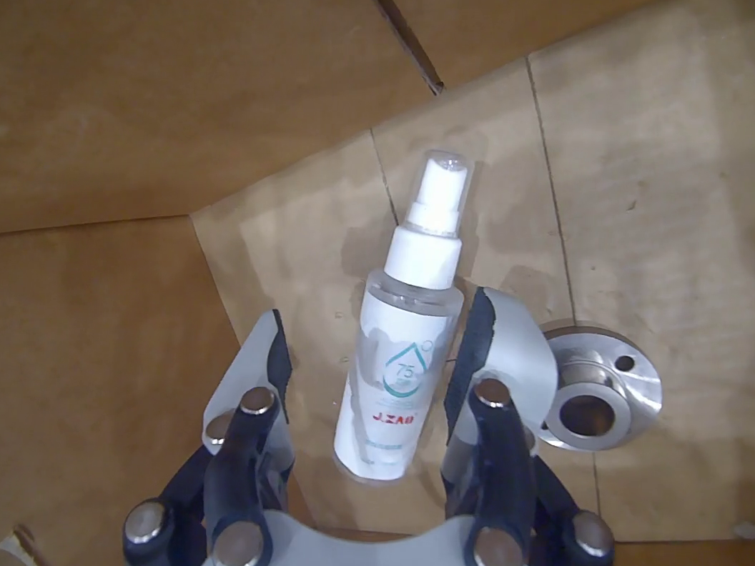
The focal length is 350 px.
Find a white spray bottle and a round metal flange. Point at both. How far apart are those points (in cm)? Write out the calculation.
White spray bottle: pixel (412, 304), depth ≈ 11.4 cm
Round metal flange: pixel (609, 388), depth ≈ 11.9 cm
Offset across the image ≈ 7.9 cm
Depth offset = 11.9 - 11.4 = 0.5 cm
Straight-line distance = √(offset across the image² + depth offset²) = √(7.9² + 0.5²) = 7.9 cm
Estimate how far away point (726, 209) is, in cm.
10.6
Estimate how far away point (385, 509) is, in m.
0.208
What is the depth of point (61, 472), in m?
0.118
